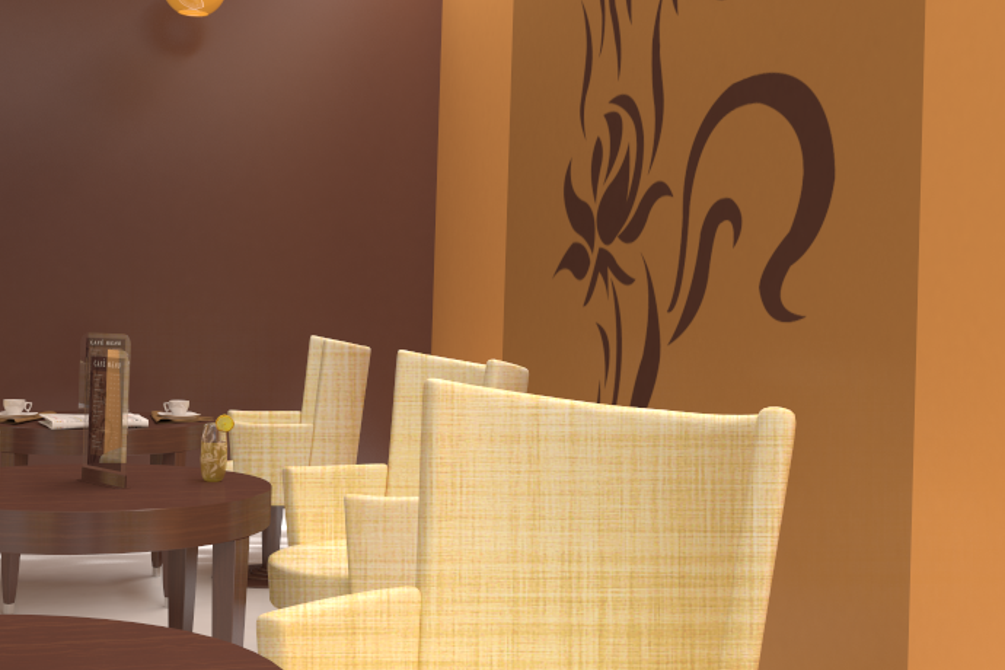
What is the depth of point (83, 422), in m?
4.766
